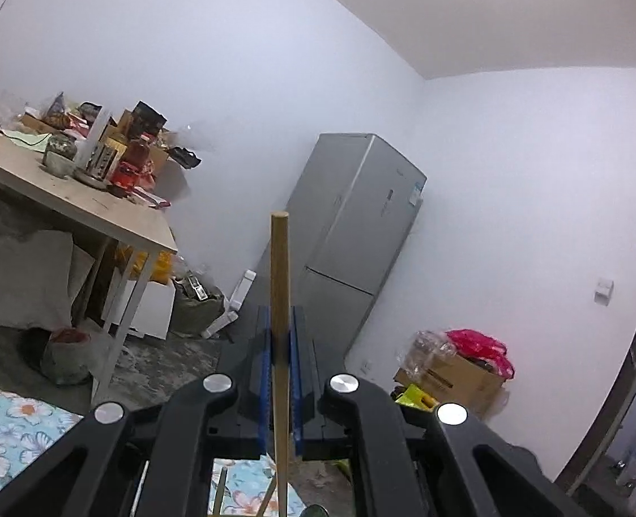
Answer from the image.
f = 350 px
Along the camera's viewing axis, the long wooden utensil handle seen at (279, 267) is 0.10 meters out.
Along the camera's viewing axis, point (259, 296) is 2.26 meters out.
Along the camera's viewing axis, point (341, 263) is 2.10 meters out.
